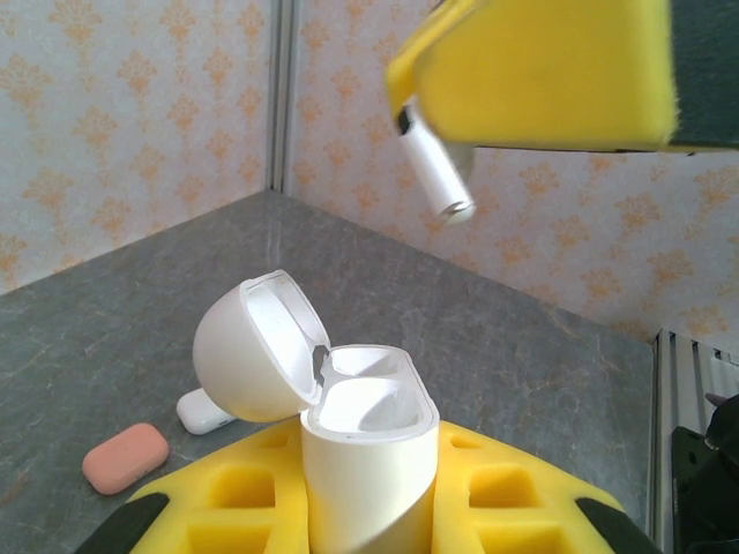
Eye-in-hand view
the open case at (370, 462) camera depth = 5.9 centimeters
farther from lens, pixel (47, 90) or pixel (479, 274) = pixel (479, 274)
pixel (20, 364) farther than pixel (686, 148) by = 37.9 centimeters
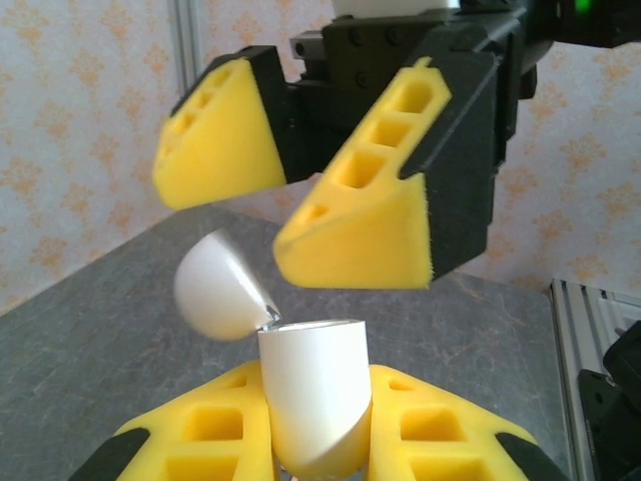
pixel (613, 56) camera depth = 51.2 centimeters
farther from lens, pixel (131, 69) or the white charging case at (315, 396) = pixel (131, 69)
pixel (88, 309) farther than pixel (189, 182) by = 40.2 centimeters
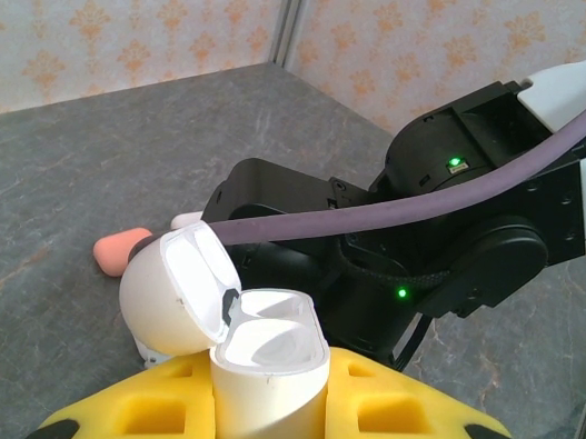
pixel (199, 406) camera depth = 6.7 centimeters
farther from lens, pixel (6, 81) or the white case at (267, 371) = pixel (6, 81)
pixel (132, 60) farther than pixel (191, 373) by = 59.5 centimeters
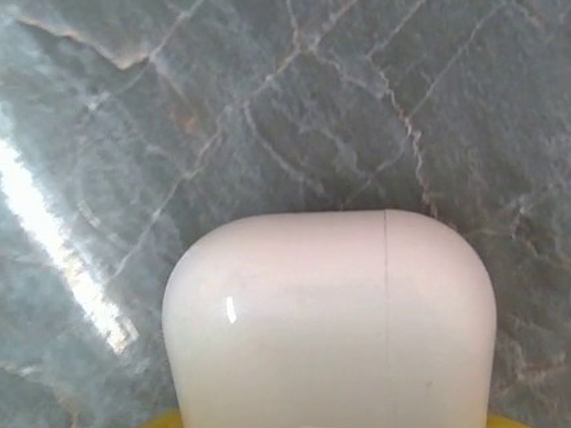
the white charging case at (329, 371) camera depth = 6.1 centimeters
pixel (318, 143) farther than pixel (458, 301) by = 2.4 centimeters
